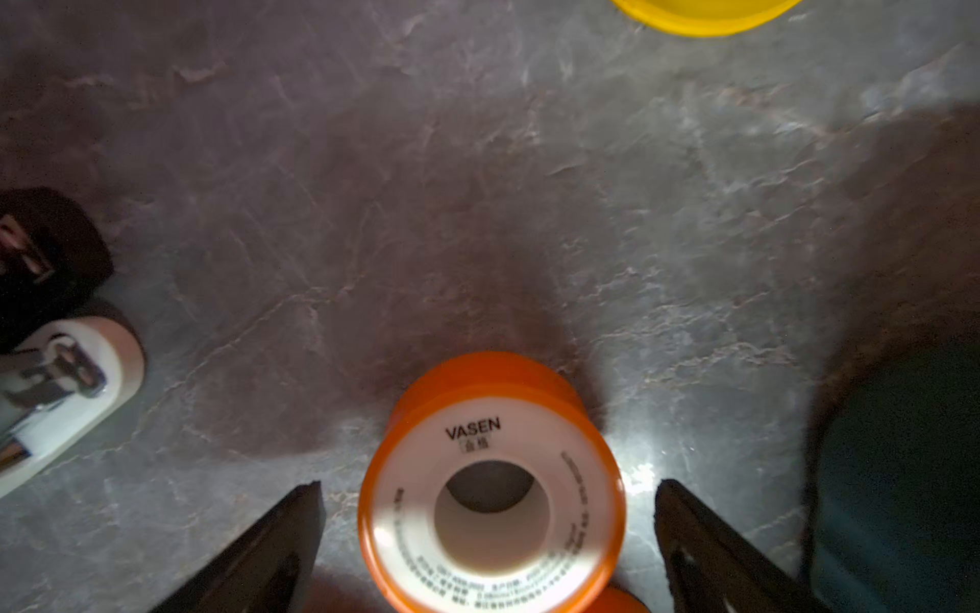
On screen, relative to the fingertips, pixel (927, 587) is lower.
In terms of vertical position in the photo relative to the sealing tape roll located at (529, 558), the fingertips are further up.
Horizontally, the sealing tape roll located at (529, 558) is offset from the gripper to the right.
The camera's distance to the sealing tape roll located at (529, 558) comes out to 10 cm.
